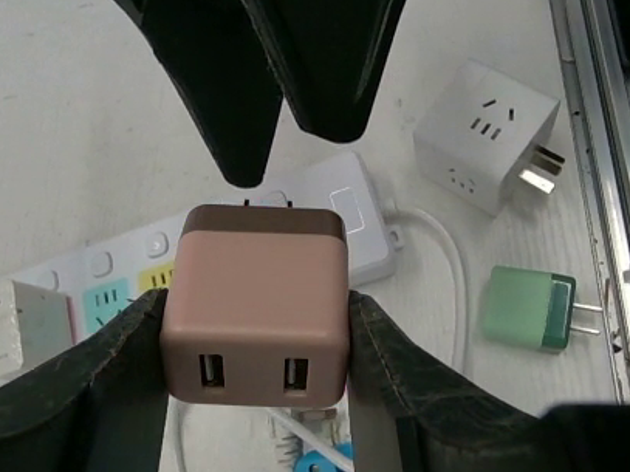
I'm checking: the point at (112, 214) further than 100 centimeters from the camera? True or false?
False
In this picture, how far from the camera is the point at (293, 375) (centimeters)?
13.3 centimeters
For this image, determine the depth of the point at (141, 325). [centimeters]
11.6 centimeters
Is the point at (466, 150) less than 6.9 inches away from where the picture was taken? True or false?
False
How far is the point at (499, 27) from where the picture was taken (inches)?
16.8 inches
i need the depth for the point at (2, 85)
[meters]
0.516 meters
